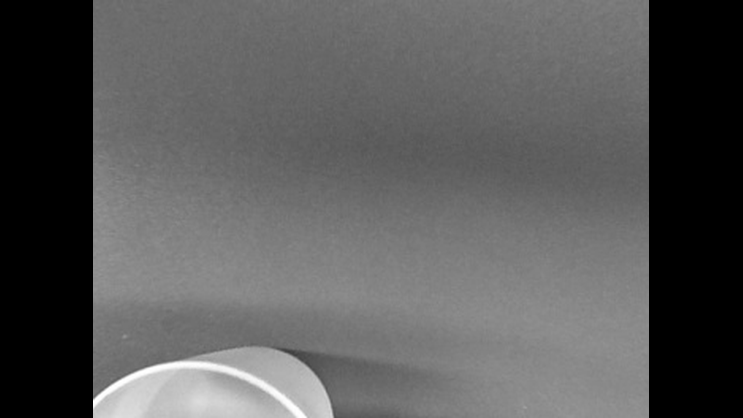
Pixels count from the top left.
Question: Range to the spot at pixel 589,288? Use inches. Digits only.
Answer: 9.2

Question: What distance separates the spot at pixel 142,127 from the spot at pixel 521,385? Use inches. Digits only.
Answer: 7.0

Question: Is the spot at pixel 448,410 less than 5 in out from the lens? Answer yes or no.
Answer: No.

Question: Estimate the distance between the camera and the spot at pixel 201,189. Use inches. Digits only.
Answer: 9.4

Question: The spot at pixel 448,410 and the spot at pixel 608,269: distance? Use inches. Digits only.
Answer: 3.2

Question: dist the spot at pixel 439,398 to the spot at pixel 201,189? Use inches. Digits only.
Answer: 4.8

